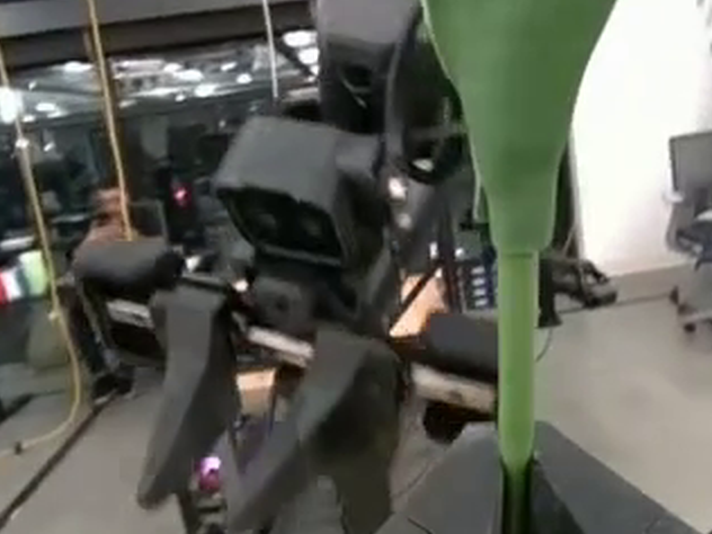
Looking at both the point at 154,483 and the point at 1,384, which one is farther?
the point at 1,384

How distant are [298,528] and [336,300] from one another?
87.65 inches

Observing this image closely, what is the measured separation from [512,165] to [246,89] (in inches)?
191.00

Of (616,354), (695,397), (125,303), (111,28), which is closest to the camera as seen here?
(125,303)

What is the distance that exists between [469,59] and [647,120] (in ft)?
16.972

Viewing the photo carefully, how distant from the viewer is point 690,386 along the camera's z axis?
3357mm

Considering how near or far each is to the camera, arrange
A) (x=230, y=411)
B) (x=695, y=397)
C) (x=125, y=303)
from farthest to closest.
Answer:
1. (x=695, y=397)
2. (x=125, y=303)
3. (x=230, y=411)

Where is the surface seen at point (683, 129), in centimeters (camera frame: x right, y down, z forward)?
(221.7, -93.5, 478.2)

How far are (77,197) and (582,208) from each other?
3.247 m

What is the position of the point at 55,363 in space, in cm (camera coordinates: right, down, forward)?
(-180.7, 59.9, 464.7)

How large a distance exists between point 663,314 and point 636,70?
1615 millimetres

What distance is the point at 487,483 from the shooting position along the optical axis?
80mm

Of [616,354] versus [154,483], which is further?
[616,354]

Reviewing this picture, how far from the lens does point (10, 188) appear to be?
15.941ft

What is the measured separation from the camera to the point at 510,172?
0.274 feet

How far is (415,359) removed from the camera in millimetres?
271

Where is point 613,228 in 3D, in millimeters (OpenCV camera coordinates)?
(1783, -268, 4901)

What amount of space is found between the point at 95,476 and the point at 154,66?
8.255 ft

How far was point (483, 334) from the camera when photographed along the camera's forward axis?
0.845ft

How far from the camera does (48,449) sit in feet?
12.669

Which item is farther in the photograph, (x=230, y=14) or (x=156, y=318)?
(x=230, y=14)

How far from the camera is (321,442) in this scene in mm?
252

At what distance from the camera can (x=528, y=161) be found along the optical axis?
0.270 feet
